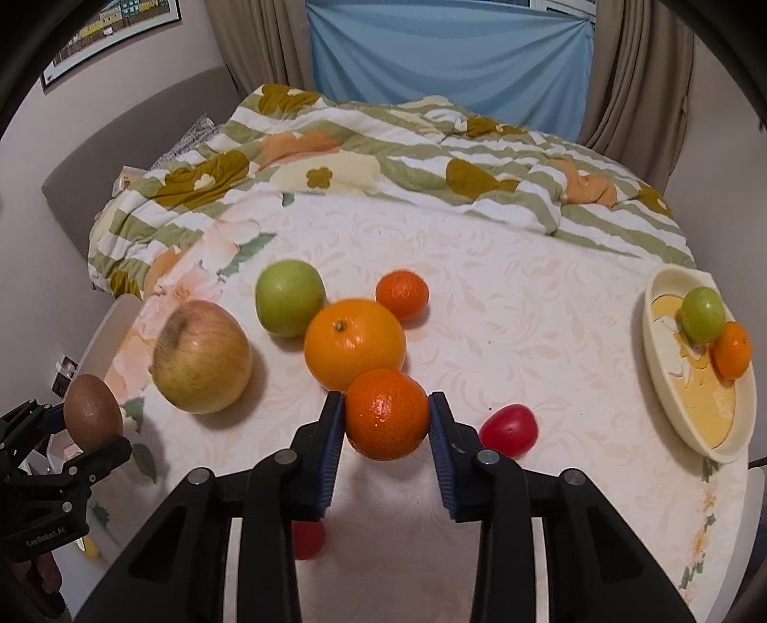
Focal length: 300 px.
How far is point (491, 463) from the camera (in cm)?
7.1
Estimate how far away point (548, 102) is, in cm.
88.5
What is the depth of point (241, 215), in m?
0.304
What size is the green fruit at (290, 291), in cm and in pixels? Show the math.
Real size ~ 5.1 cm
Endpoints: (290, 259), (290, 337)
Size in pixels = 337 - 259 = 78 px
